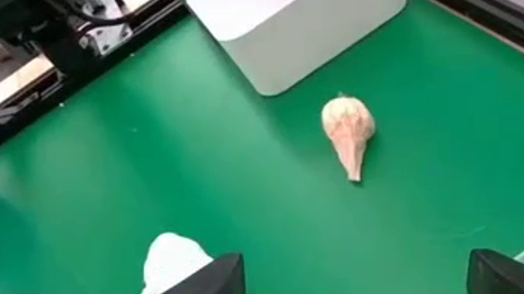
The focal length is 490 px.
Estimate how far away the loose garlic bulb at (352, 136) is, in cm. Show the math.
Real span ≈ 4.0 cm
Edges: (333, 146), (375, 125)
Span in the image = √((375 − 333)² + (146 − 125)²) = 47 px
Distance = focal length × real span ÷ span in the image = 490 × 4.0 ÷ 47 = 41.7 cm
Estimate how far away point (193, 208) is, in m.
0.449
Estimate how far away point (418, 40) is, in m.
0.464
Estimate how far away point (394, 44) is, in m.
0.473
